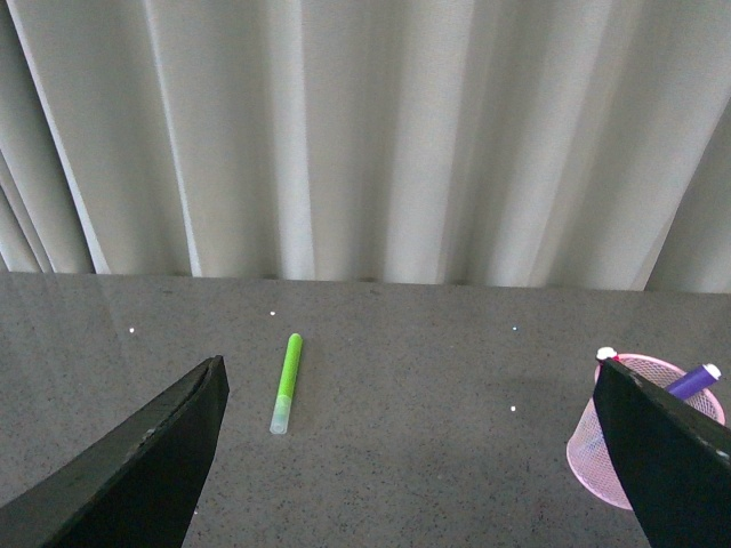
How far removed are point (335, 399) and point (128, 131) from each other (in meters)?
0.413

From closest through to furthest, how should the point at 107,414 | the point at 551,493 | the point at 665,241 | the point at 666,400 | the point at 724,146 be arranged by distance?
the point at 666,400, the point at 551,493, the point at 107,414, the point at 724,146, the point at 665,241

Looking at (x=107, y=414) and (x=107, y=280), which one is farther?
(x=107, y=280)

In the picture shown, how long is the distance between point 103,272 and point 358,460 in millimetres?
473

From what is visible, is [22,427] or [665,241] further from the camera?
[665,241]

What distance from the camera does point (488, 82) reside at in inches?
20.96

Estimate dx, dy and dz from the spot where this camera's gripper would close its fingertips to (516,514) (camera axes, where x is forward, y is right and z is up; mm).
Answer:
(272, 117, -172)

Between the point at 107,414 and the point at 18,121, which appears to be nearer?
the point at 107,414

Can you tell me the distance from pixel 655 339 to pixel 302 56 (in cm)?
55.0

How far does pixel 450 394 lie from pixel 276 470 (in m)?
0.195

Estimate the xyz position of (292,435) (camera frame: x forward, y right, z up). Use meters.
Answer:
(0.429, -0.068, -0.147)

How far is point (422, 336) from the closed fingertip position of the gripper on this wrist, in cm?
47.0

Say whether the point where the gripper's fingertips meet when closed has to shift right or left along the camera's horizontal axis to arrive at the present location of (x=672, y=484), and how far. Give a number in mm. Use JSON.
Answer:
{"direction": "right", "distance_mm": 44}

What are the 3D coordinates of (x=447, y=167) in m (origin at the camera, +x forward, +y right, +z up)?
(0.560, 0.101, 0.139)

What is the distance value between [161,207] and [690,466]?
66.1cm

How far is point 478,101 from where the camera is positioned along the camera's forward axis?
0.537 meters

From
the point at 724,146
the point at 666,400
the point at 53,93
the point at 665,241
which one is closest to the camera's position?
the point at 666,400

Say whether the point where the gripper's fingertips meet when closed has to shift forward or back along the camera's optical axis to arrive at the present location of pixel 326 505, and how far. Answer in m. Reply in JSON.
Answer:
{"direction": "forward", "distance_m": 0.271}

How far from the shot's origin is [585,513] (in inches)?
14.86

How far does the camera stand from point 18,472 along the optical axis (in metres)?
0.384

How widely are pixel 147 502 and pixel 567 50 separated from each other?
1.880 ft

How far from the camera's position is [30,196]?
0.576 m

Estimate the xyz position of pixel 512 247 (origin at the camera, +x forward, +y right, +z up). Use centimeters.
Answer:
(63.7, 20.6, 4.6)

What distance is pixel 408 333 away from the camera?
1.864 ft

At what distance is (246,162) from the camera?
0.587 metres

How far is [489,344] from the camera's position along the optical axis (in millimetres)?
558

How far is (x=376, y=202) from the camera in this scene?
61.8 centimetres
